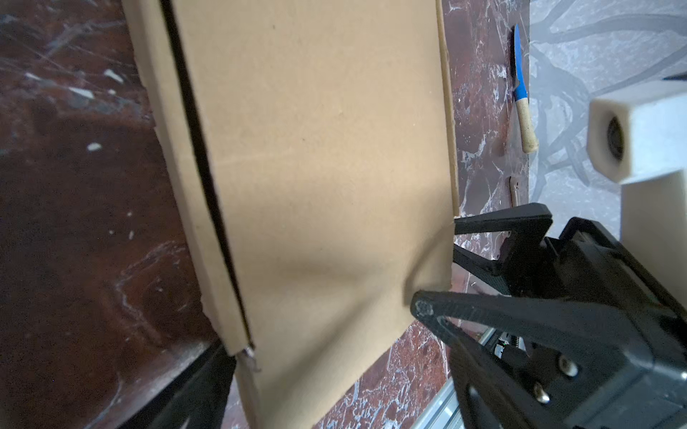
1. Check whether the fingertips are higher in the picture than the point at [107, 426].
yes
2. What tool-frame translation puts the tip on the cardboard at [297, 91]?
1.4 centimeters to the left / 8.6 centimeters up / 3.1 centimeters forward
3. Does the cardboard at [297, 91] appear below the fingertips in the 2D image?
no
